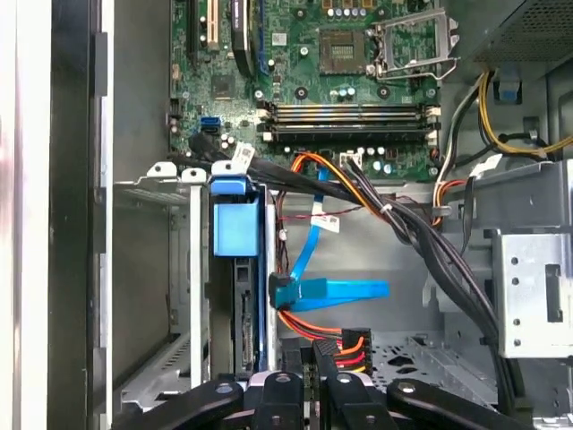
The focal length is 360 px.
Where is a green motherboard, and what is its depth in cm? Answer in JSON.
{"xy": [313, 54], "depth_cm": 32.6}
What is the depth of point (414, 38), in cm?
32.4
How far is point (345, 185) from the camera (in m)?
0.270
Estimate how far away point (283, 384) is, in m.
0.111
